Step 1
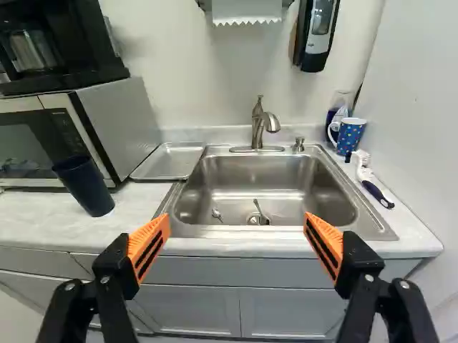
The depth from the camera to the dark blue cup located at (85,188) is 0.434 metres.
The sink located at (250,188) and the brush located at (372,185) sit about 0.476 metres from each other.
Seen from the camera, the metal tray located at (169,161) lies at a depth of 0.751 metres.
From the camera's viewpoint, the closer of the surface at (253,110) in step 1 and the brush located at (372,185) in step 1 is the brush located at (372,185) in step 1.
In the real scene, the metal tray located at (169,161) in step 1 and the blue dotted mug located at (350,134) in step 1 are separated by 0.749 metres, point to point.
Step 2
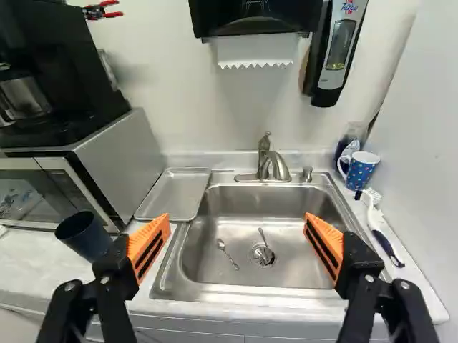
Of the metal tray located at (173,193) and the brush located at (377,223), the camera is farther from the metal tray.
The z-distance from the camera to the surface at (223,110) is 0.714 metres.
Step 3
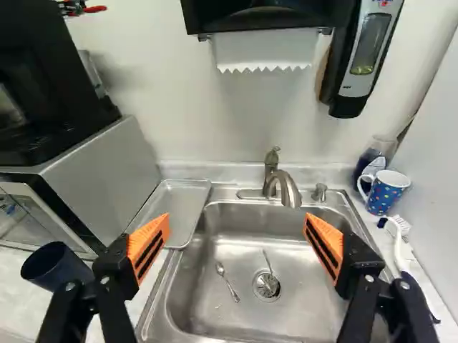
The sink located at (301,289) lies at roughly 0.604 metres from the camera.
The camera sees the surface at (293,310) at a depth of 0.560 metres.
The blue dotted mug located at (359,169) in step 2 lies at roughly 0.630 metres from the camera.
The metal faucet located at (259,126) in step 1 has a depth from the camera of 0.701 metres.
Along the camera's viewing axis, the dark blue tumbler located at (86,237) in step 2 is 0.407 metres out.
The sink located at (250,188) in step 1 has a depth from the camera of 0.846 metres.
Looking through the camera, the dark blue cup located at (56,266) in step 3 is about 0.330 metres away.
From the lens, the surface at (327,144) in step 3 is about 0.645 metres away.
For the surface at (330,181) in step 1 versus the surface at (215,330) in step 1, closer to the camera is the surface at (330,181) in step 1.
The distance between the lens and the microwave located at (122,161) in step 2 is 0.555 metres.
